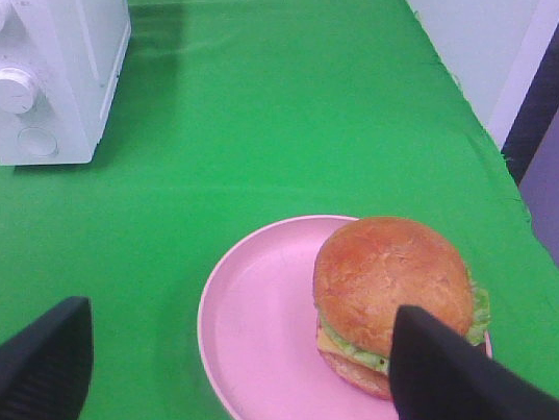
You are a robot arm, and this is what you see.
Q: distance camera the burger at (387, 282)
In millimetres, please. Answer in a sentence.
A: The estimated depth of the burger at (387, 282) from the camera is 322mm.
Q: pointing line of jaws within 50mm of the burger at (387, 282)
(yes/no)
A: no
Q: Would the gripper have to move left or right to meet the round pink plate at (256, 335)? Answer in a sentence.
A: Aligning the TCP with the round pink plate at (256, 335) requires a shift to the right.
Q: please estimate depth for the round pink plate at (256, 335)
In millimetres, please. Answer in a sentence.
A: The estimated depth of the round pink plate at (256, 335) from the camera is 393mm.
